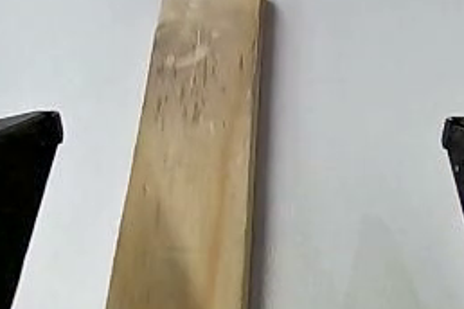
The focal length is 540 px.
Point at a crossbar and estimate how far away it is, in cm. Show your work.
Pixel: (191, 207)
Edge pixels: (121, 222), (250, 230)
Apparent span = sqrt((250 - 121)^2 + (230 - 222)^2) = 129 px
Actual span ≈ 2.7 cm
Depth = focal length * actual span / apparent span = 540 * 2.7 / 129 = 11.3 cm
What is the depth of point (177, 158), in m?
0.12
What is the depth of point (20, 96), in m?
0.15
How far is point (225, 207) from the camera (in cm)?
11.3
